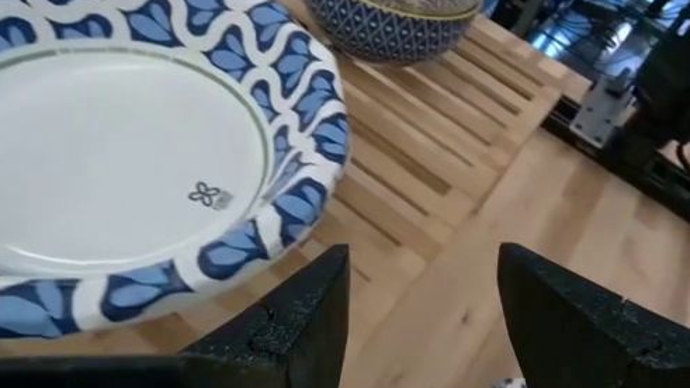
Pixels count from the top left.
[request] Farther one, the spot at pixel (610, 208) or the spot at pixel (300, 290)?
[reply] The spot at pixel (610, 208)
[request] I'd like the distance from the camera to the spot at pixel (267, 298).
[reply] 78 millimeters
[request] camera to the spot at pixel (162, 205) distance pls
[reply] 200 millimeters
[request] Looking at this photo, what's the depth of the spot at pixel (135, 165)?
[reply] 209 millimeters
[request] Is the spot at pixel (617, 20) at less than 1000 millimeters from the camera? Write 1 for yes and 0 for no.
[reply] 0
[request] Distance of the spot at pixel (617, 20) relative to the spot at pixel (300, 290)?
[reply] 3640 millimeters
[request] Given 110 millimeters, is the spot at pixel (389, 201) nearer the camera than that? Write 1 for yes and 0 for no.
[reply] 0
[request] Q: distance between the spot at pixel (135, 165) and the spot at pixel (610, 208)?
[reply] 560 millimeters
